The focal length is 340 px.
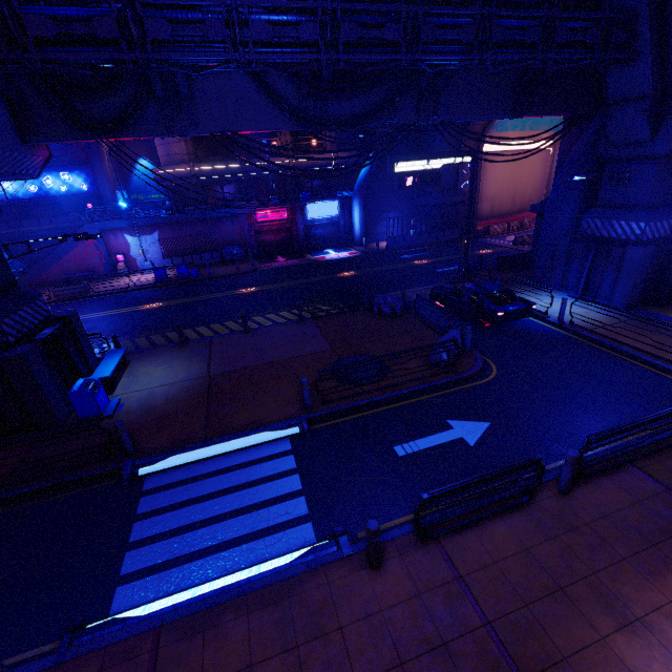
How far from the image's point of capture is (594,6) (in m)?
12.5

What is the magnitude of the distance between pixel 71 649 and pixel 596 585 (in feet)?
28.1

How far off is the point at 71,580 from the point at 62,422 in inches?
229

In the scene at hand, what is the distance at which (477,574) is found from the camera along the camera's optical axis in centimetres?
585

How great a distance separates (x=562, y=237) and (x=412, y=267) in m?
10.3

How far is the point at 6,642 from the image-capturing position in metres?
5.69

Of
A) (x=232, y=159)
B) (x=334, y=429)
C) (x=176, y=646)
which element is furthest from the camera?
(x=232, y=159)

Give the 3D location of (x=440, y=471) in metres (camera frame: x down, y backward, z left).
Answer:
(3.29, -8.13, -2.53)

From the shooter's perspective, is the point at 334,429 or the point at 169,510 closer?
the point at 169,510

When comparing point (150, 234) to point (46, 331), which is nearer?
point (46, 331)

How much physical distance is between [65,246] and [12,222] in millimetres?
9159

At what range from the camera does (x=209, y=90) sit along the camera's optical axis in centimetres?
1202

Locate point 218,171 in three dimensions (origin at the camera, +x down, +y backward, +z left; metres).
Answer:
(-16.95, -34.66, 12.08)

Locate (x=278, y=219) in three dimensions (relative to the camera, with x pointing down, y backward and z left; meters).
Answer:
(-11.44, -33.12, 5.64)

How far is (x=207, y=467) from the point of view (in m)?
8.88

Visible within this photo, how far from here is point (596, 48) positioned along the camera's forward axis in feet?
38.4

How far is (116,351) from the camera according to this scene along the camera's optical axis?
13867 millimetres

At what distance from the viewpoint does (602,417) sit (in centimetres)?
937

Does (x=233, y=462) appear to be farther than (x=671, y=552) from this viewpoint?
Yes

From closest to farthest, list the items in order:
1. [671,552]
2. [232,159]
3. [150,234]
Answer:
1. [671,552]
2. [150,234]
3. [232,159]

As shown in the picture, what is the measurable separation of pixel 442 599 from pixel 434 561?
61 cm

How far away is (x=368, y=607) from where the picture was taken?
18.2 feet

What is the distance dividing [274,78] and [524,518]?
15.6m
